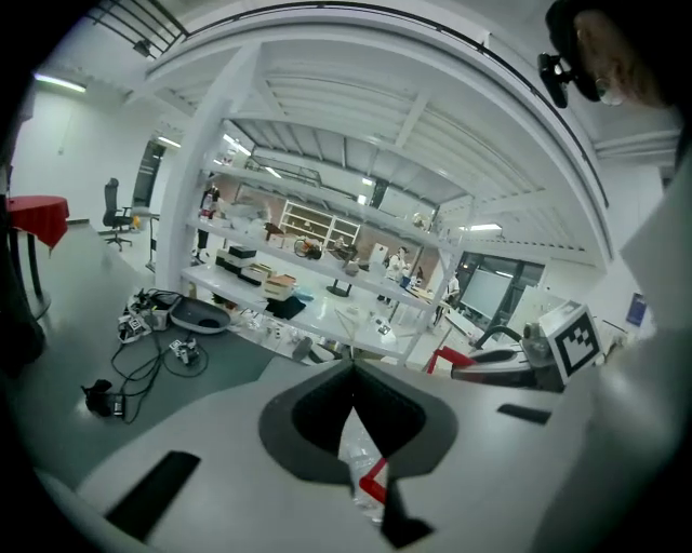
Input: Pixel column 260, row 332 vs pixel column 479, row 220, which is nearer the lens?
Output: pixel column 260, row 332
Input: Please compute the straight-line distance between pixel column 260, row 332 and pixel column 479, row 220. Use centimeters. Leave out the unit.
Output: 442
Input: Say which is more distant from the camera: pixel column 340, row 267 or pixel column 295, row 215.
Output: pixel column 295, row 215
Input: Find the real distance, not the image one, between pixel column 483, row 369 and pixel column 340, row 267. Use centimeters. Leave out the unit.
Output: 92
